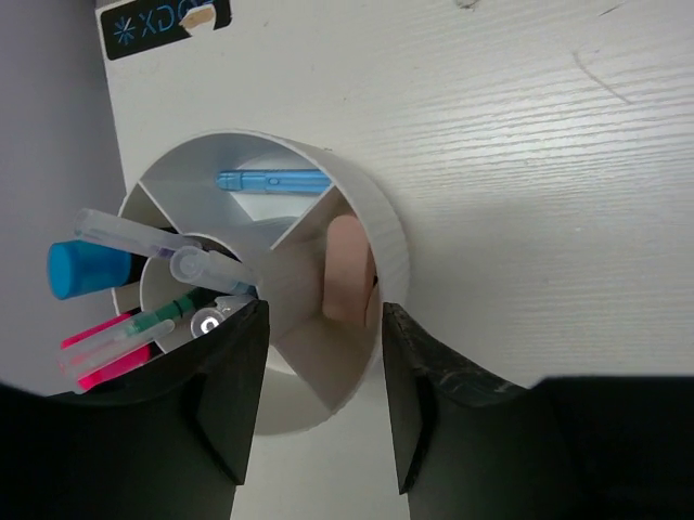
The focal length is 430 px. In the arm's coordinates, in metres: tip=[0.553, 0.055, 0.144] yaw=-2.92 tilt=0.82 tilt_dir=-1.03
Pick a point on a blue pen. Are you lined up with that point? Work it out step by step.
Blue pen: pixel (261, 181)
Where the gripper would land if lowered straight down: (370, 283)
Error right in the picture ≈ -0.067 m
Error up in the picture ≈ 0.052 m
Picture right, in the arm's axes = (cos(yaw), sin(yaw)) = (cos(-2.92), sin(-2.92)) = (-0.976, -0.220)
Picture up, in the arm's axes = (-sin(yaw), cos(yaw)) = (0.220, -0.976)
Move = error right × picture right + error up × picture up = -0.067 × (-0.976, -0.220) + 0.052 × (0.220, -0.976) = (0.077, -0.036) m
New position = tip + move = (0.553, 0.055) + (0.077, -0.036) = (0.630, 0.019) m
Length of the move = √(0.077² + (-0.036)²) = 0.085 m
Lined up (within 0.02 m)? 0.085 ≥ 0.02, so no
